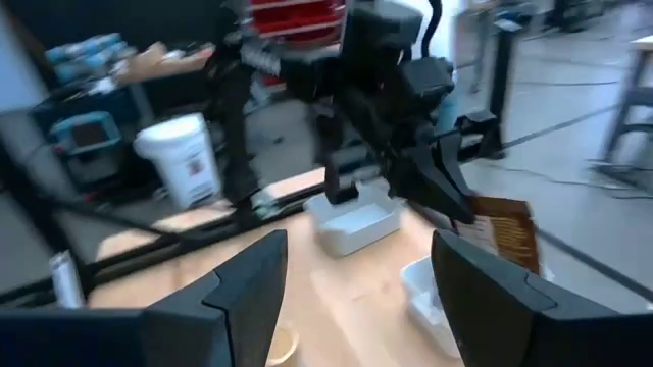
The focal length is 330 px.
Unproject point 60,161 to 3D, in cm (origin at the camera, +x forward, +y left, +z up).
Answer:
(234.9, 192.1, 17.1)

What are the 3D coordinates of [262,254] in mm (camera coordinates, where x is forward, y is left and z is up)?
(83, 16, -17)

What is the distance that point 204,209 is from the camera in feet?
2.982

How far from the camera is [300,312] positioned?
590 millimetres

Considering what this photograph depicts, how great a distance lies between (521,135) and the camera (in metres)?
2.972

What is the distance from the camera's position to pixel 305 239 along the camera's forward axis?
30.06 inches

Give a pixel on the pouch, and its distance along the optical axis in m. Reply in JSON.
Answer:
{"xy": [506, 229], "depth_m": 0.253}

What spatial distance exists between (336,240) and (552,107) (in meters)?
3.672

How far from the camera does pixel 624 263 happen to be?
1.622 m

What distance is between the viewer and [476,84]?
13.558 feet

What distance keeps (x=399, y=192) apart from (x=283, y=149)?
3076 millimetres

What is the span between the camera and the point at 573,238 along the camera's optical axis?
1811 mm

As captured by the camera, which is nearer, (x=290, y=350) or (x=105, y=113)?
(x=290, y=350)

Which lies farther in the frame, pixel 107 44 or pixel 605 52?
pixel 605 52

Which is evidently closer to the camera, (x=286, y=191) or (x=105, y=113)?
(x=286, y=191)

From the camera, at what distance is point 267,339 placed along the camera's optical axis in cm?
8.4

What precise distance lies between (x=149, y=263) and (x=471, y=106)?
377.9cm

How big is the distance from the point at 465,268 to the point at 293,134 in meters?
3.629
